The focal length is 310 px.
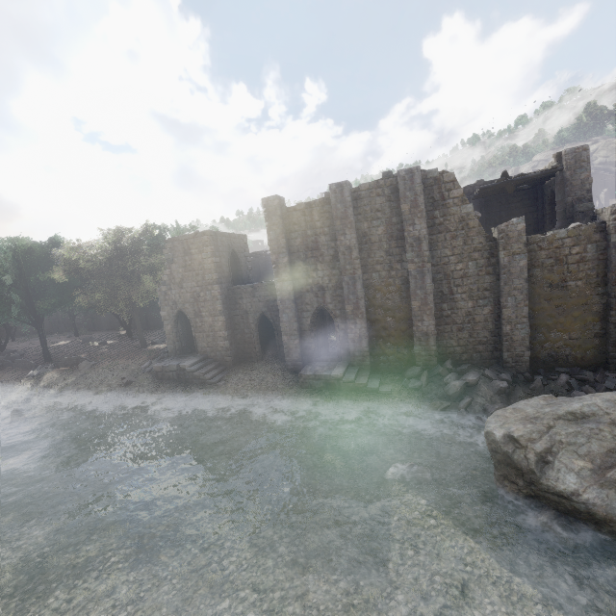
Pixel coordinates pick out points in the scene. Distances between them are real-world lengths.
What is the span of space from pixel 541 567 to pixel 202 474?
1289 cm

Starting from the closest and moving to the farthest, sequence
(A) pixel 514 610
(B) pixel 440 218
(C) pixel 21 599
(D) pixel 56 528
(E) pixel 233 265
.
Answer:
1. (A) pixel 514 610
2. (C) pixel 21 599
3. (D) pixel 56 528
4. (B) pixel 440 218
5. (E) pixel 233 265

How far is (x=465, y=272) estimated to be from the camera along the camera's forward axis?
18.7 metres

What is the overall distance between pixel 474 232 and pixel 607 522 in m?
14.1

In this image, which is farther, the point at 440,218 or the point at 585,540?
the point at 440,218

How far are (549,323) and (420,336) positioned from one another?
7014 mm

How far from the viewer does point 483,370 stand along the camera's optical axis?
1850 cm

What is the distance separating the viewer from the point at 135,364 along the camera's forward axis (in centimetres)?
2734

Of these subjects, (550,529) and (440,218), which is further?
(440,218)

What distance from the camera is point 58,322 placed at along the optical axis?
48.5m

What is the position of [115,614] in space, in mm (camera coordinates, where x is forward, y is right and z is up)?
(8703, -5453, -8662)

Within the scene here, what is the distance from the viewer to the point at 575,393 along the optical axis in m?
16.2

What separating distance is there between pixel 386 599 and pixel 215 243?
22364 mm

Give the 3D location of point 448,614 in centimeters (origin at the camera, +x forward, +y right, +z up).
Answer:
(804, 366, -800)

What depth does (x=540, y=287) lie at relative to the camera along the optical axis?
17500 mm

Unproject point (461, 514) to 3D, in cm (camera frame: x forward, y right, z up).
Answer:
(1104, 550, -740)

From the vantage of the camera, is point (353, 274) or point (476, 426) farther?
point (353, 274)

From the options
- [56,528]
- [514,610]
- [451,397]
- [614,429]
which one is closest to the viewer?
[514,610]

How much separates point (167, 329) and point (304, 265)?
13.3m

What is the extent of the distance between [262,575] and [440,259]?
17.5 meters

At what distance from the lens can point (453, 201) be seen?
1822 cm

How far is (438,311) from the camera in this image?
19500 mm

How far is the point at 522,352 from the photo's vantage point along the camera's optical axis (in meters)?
18.0
